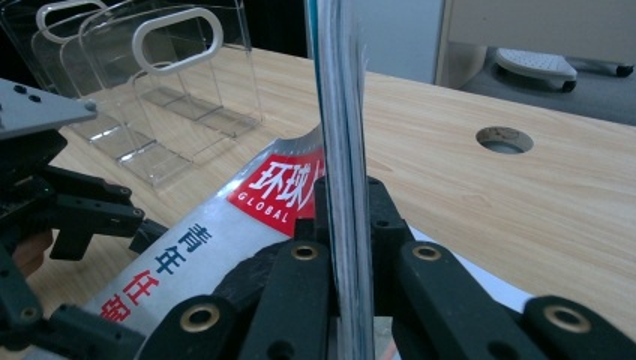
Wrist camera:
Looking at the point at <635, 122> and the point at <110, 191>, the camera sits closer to the point at <110, 191>.
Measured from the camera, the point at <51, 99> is 17.4 cm away.
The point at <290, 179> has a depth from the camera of 22.5 cm.
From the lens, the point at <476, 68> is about 174.7 cm away.
